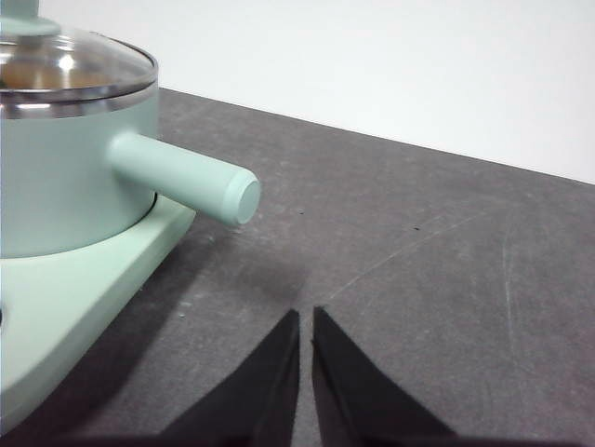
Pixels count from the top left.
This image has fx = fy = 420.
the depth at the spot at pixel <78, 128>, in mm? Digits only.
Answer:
214
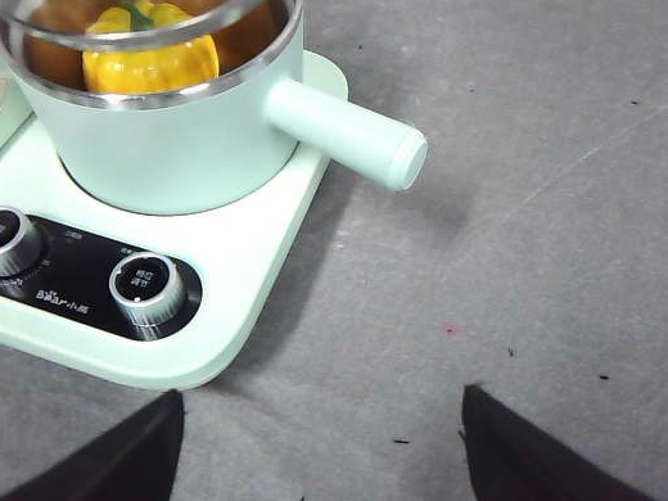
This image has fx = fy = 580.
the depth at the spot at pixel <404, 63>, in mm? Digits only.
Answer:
498
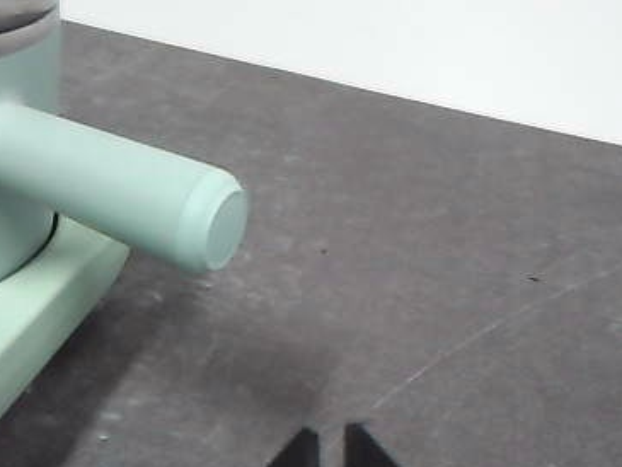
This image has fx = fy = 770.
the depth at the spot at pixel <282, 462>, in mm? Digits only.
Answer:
106
